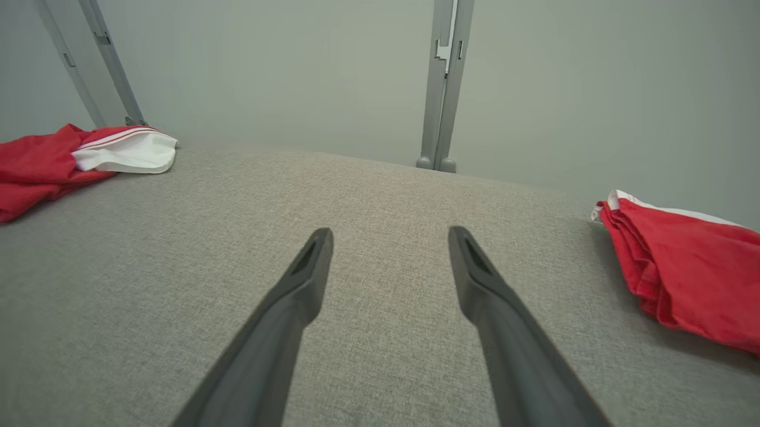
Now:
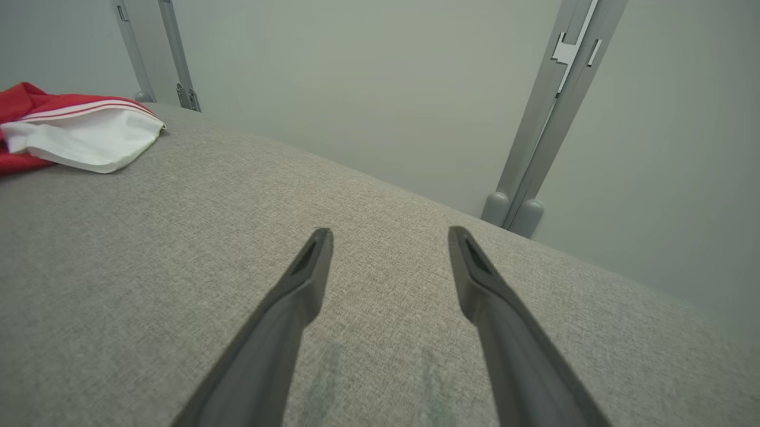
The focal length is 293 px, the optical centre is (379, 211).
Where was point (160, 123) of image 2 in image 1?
[174, 140]
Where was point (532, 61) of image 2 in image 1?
[423, 61]
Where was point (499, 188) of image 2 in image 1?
[422, 154]
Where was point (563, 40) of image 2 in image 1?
[440, 44]
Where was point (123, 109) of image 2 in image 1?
[148, 133]
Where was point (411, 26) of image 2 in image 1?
[336, 45]
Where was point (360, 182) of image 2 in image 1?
[328, 154]
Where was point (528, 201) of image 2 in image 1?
[444, 160]
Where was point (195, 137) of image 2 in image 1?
[202, 146]
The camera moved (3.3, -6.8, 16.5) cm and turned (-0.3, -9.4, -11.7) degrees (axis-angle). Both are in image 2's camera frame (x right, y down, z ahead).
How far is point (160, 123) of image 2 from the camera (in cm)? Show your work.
In image 1: (174, 140)
Lens distortion: small
Without the rotation = (174, 140) rotated by (0.3, 9.4, 11.7) degrees = (255, 113)
Disparity in x = 255 - 160 = 95 px
Pixels from centre = 255 - 379 = -124 px
Depth = (focal length * move right - pixels from centre * move ahead) / disparity = (293 * 3.3 - (-124) * 16.5) / 95 = (966.9 - (-2046)) / 95 = 3012.9 / 95 = 31.7 cm
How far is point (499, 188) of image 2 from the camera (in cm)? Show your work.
In image 1: (422, 154)
Lens distortion: small
Without the rotation = (422, 154) rotated by (0.3, 9.4, 11.7) degrees = (484, 165)
Disparity in y = 165 - 188 = -23 px
Pixels from centre = 165 - 211 = -46 px
Depth = (focal length * move down - pixels from centre * move ahead) / disparity = (293 * (-6.8) - (-46) * 16.5) / (-23) = (-1992.4 - (-759)) / (-23) = -1233.4 / (-23) = 53.6 cm
